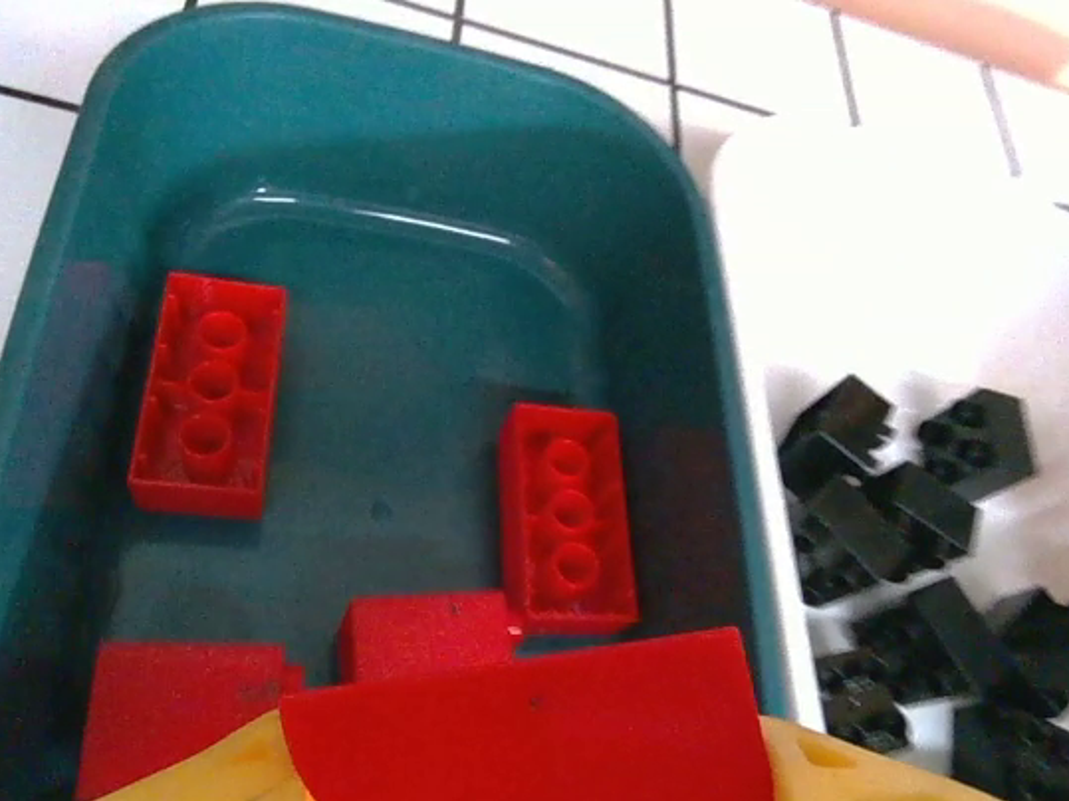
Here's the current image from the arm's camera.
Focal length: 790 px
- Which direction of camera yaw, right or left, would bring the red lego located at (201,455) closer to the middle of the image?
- left
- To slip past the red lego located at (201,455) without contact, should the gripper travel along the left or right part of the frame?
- right
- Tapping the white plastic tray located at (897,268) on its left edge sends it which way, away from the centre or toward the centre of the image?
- away from the centre
